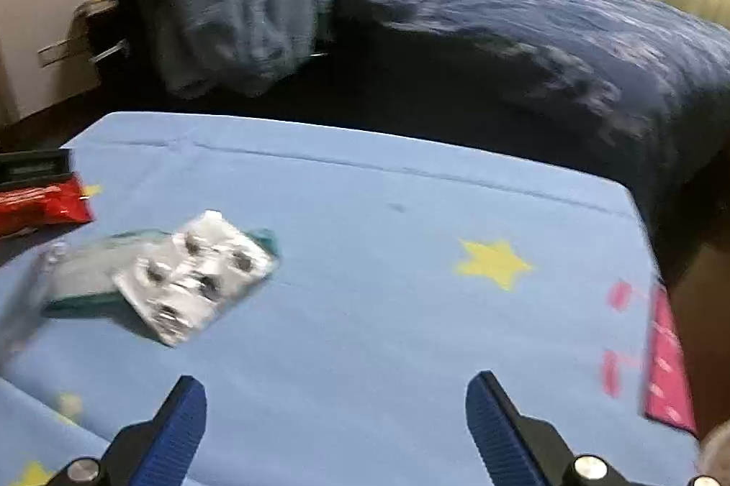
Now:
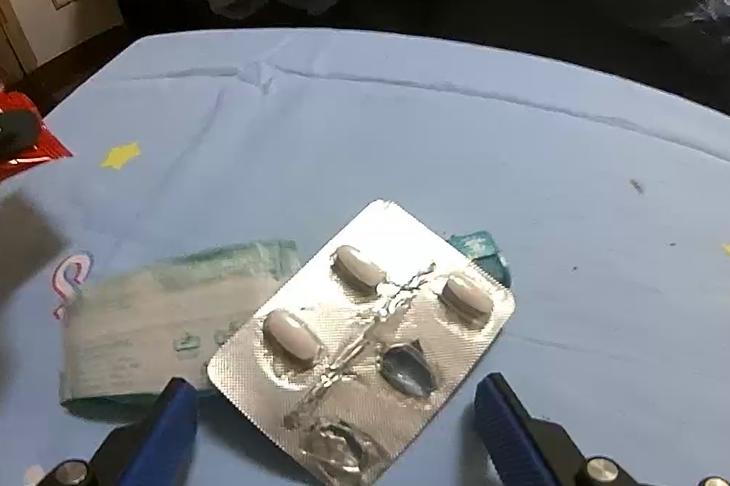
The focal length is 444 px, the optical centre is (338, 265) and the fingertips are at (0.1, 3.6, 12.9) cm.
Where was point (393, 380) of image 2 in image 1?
[201, 290]
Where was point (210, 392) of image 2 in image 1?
[116, 291]
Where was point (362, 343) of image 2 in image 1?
[189, 273]
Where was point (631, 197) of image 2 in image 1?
[392, 214]
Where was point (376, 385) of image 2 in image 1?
[192, 291]
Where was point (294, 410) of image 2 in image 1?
[151, 299]
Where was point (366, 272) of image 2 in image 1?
[197, 243]
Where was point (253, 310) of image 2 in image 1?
[140, 256]
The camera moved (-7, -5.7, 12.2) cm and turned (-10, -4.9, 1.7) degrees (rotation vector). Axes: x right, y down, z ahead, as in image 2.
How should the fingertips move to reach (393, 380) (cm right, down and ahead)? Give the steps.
Match in image 1: (201, 290)
Lens distortion: small
Corrected for the turn = (201, 290) rotated by (10, 4.9, -1.7) degrees = (241, 216)
Parallax in y = 216 − 380 = -164 px
Pixels from centre = 216 − 265 = -49 px
Depth = (focal length × move down − pixels from centre × move ahead) ÷ parallax = (444 × (-5.7) − (-49) × 12.2) ÷ (-164) = (-2530.8 − (-597.8)) ÷ (-164) = -1933 ÷ (-164) = 11.8 cm
Right of the camera = (x − centre x) × depth ÷ focal length = (393 − 338) × 11.8 ÷ 444 = 1.5 cm
Down from the camera = (y − centre y) × depth ÷ focal length = (380 − 265) × 11.8 ÷ 444 = 3.1 cm
Offset = (right, down, depth) − fingertips = (1.5, 3.1, 11.8) − (0.1, 3.6, 12.9) = (1.4, -0.5, -1.1) cm
Would closing now pinch that exact spot? yes
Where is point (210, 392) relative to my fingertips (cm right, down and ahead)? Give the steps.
Match in image 1: (116, 291)
Lens distortion: significant, but it mostly cancels in the depth
Corrected for the turn = (116, 291) rotated by (10, 4.9, -1.7) degrees = (161, 220)
Parallax in y = 220 − 392 = -172 px
Pixels from centre = 220 − 265 = -45 px
Depth = (focal length × move down − pixels from centre × move ahead) ÷ parallax = (444 × (-5.7) − (-45) × 12.2) ÷ (-172) = (-2530.8 − (-549)) ÷ (-172) = -1981.8 ÷ (-172) = 11.5 cm
Right of the camera ≈ -3.5 cm
Down from the camera ≈ 3.5 cm
Offset = (right, down, depth) − fingertips = (-3.5, 3.5, 11.5) − (0.1, 3.6, 12.9) = (-3.6, -0.1, -1.4) cm
Would closing now pinch that exact spot? maybe
